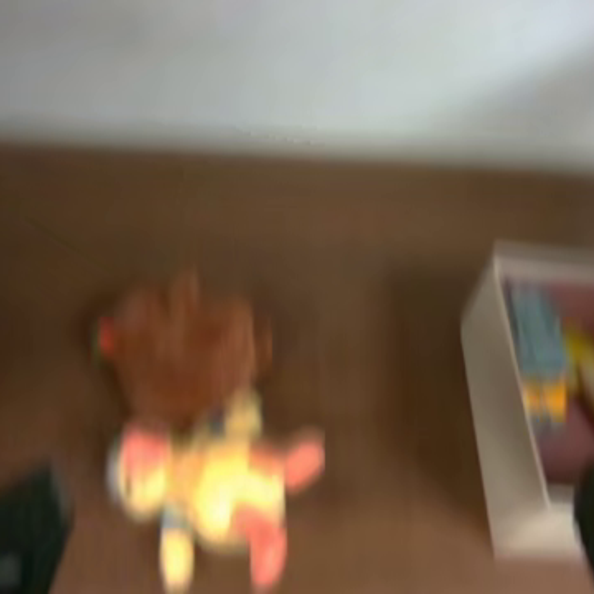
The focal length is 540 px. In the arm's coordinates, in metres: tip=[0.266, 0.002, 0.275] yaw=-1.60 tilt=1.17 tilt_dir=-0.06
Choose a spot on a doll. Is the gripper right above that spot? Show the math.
Doll: pixel (202, 431)
Spot straight below the gripper: below the picture
Offset right in the picture ≈ -0.064 m
Offset up in the picture ≈ 0.133 m
Picture right, in the arm's axes = (cos(yaw), sin(yaw)) = (cos(-1.60), sin(-1.60)) = (-0.029, -1.000)
Picture up, in the arm's axes = (-sin(yaw), cos(yaw)) = (1.000, -0.029)
Move = offset right × picture right + offset up × picture up = -0.064 × (-0.029, -1.000) + 0.133 × (1.000, -0.029) = (0.135, 0.060) m
Goal = tip + move = (0.266, 0.002) + (0.135, 0.060) = (0.401, 0.062) m
Distance to move = √(0.135² + 0.060²) = 0.148 m
Lined up (within 0.02 m)? 0.148 ≥ 0.02, so no
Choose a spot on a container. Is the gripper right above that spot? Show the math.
Container: pixel (509, 411)
Spot straight below the gripper: below the picture
Offset right in the picture ≈ 0.143 m
Offset up in the picture ≈ 0.141 m
Picture right, in the arm's axes = (cos(yaw), sin(yaw)) = (cos(-1.60), sin(-1.60)) = (-0.029, -1.000)
Picture up, in the arm's axes = (-sin(yaw), cos(yaw)) = (1.000, -0.029)
Move = offset right × picture right + offset up × picture up = 0.143 × (-0.029, -1.000) + 0.141 × (1.000, -0.029) = (0.137, -0.147) m
Goal = tip + move = (0.266, 0.002) + (0.137, -0.147) = (0.403, -0.145) m
Distance to move = √(0.137² + (-0.147)²) = 0.201 m
Lined up (within 0.02 m)? 0.201 ≥ 0.02, so no
